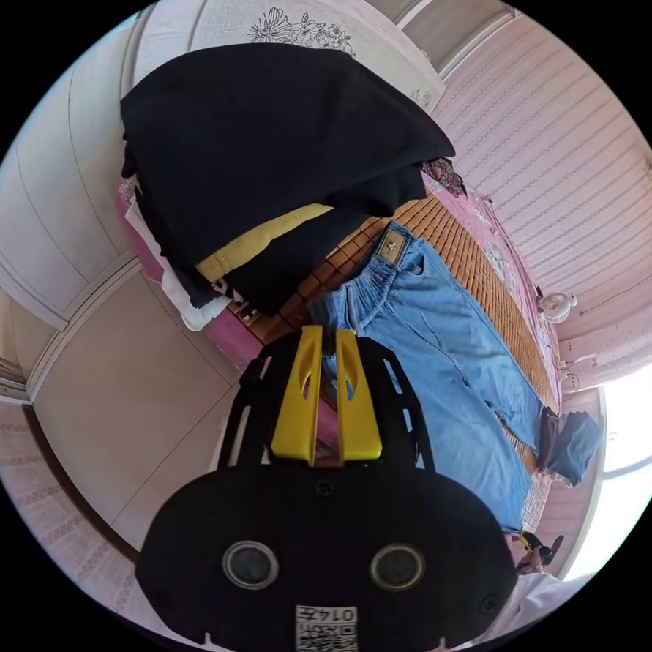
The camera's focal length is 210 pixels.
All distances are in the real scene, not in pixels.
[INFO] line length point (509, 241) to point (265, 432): 214.2 centimetres.
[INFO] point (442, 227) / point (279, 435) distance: 82.7 centimetres.
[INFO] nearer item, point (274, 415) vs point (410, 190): Point (274, 415).
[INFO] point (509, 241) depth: 125.3 centimetres.
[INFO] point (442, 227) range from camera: 63.5 centimetres.
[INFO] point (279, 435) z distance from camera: 6.5 centimetres.
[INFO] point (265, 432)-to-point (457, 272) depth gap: 49.0 centimetres.
